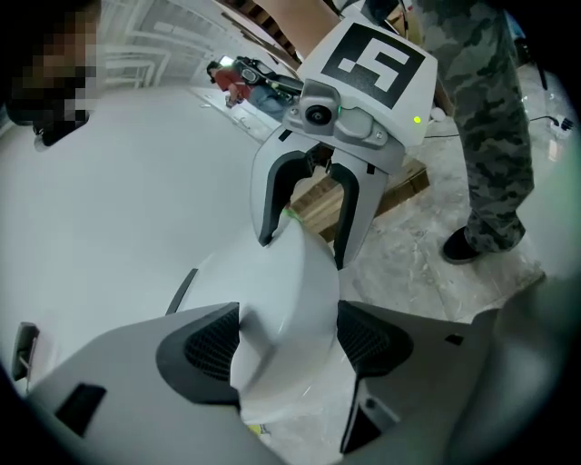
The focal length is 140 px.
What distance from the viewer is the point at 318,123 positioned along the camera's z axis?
0.321ft

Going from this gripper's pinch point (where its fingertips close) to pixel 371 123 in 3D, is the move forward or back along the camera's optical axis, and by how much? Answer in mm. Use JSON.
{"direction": "back", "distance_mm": 23}

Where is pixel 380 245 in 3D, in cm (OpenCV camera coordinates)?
(40.0, 5.0, 54.3)

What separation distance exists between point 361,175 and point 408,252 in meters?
0.52

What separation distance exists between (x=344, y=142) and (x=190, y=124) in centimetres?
177.3

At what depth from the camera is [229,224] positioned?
88.8cm

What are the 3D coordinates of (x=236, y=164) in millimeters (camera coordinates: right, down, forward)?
(-538, -693, 1227)

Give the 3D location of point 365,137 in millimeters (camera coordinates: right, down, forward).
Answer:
(64, -83, 94)

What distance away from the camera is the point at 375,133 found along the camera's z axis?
9.2cm

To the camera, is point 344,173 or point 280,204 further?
point 280,204

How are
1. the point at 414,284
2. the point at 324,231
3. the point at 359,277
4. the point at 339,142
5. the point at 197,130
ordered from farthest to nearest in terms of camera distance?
the point at 197,130 → the point at 324,231 → the point at 359,277 → the point at 414,284 → the point at 339,142

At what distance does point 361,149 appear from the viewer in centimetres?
10.2

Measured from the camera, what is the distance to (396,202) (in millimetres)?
562

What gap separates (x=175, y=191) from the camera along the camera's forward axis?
2.292ft

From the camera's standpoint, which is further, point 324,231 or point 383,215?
point 324,231

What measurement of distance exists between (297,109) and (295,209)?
101.8 cm

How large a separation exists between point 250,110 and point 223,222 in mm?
2596

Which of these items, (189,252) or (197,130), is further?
(197,130)

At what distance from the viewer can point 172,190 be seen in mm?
686

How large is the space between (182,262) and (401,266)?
0.98 meters

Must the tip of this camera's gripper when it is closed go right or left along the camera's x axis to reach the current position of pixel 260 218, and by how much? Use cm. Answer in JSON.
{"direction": "left", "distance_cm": 3.8}

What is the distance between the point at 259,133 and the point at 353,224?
2484 mm

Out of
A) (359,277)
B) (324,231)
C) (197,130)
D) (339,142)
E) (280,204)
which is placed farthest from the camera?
(197,130)

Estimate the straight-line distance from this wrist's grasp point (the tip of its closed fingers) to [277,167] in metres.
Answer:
0.12

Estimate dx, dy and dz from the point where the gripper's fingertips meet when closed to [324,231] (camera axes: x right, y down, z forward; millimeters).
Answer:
(187, -72, 660)

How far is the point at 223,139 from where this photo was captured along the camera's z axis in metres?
1.28

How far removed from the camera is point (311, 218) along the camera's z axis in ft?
3.06
